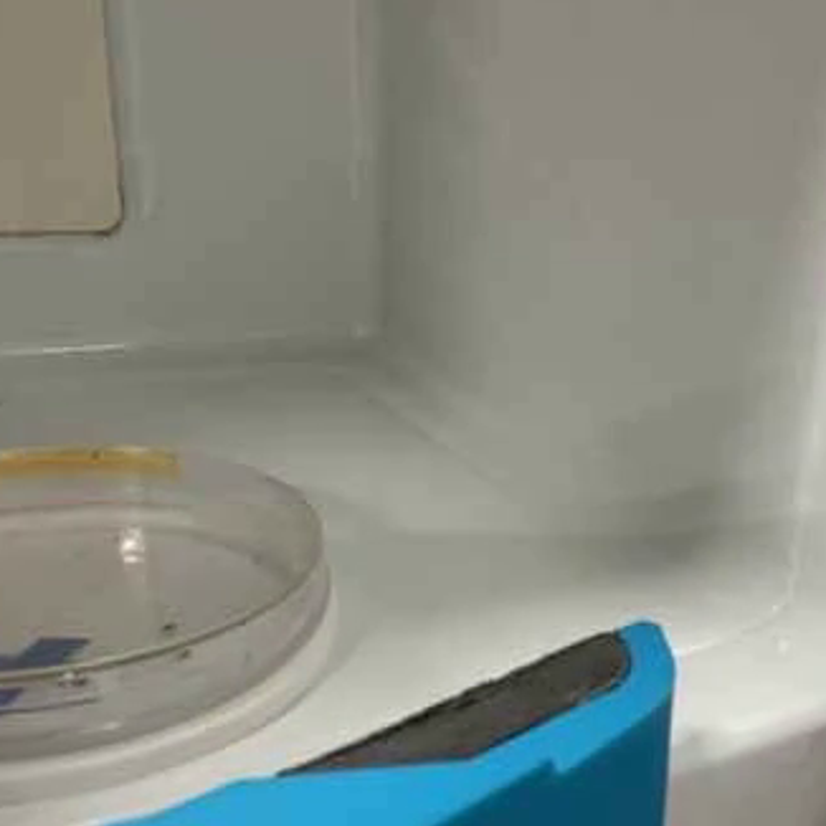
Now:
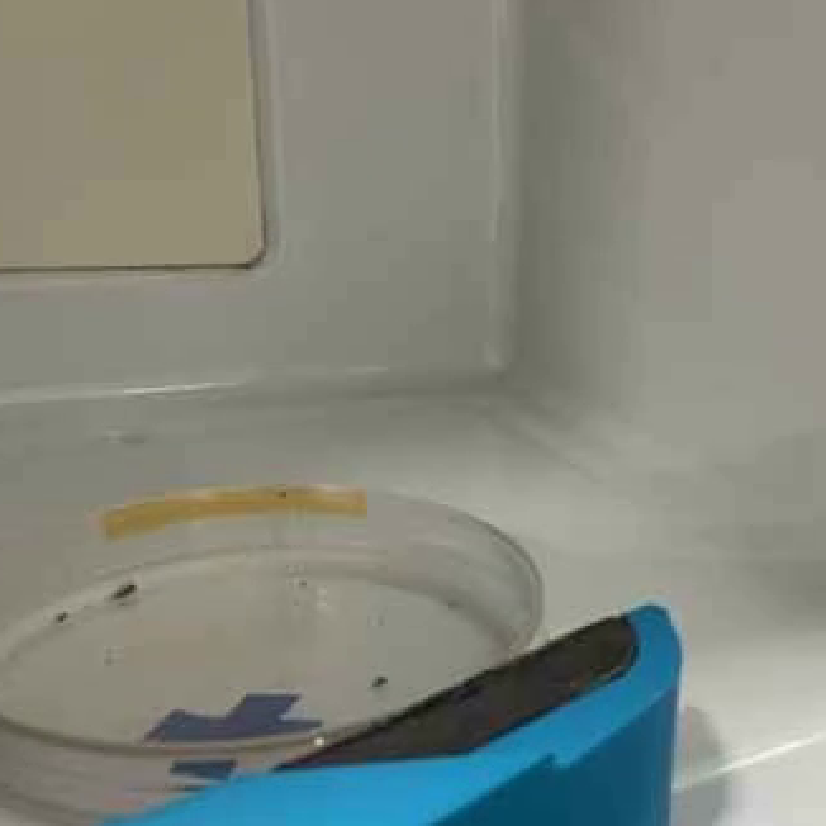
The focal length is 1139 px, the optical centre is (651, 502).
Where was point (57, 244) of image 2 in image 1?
out of view
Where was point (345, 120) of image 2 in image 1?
[202, 95]
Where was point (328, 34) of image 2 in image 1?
[183, 12]
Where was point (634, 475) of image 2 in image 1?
[475, 442]
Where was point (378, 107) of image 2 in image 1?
[235, 84]
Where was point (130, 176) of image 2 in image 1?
out of view
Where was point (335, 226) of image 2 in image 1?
[194, 197]
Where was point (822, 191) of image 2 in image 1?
[625, 180]
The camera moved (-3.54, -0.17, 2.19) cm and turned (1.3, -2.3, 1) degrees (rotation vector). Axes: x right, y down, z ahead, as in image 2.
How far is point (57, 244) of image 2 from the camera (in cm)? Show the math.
Same point in image 1: out of view, so can't triangulate
Estimated depth ≈ 32.4 cm
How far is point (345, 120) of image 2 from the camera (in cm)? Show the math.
Same point in image 1: (202, 95)
Lens distortion: small
With the camera's turn undone = (202, 95) rotated by (-1.3, 2.3, -1) degrees = (251, 137)
Shift in x = 251 − 345 = -94 px
Pixels from centre = 251 − 651 = -400 px
Depth = (focal length × move right − pixels from centre × move ahead) / shift = (1139 × (-3.54) − (-400) × 2.19) / (-94) = (-4032.06 − (-876)) / (-94) = -3156.06 / (-94) = 33.6 cm
